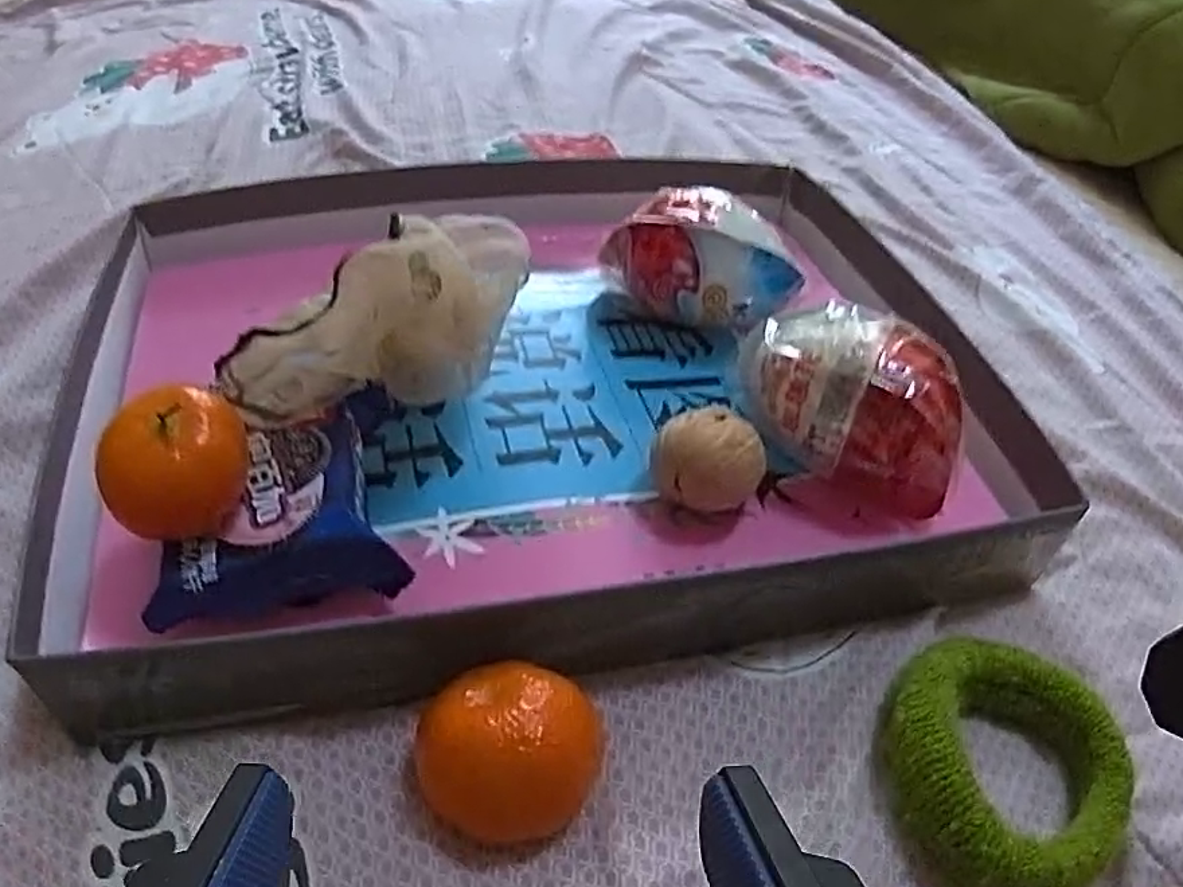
Q: Which direction, right or left, would the walnut need to go to end up on the other side of the blue biscuit packet at (276, 543) as seen by the camera?
A. left
B. right
A: A
Q: Tapping the blue biscuit packet at (276, 543) on its right edge sends it which way, toward the centre or away from the centre of the image?
A. away from the centre
B. toward the centre
A: A
Q: To close the gap between the walnut and the mandarin at (175, 460) by moving only the walnut, which way should the arm slide it in the image, right or left?
A. right
B. left
A: B
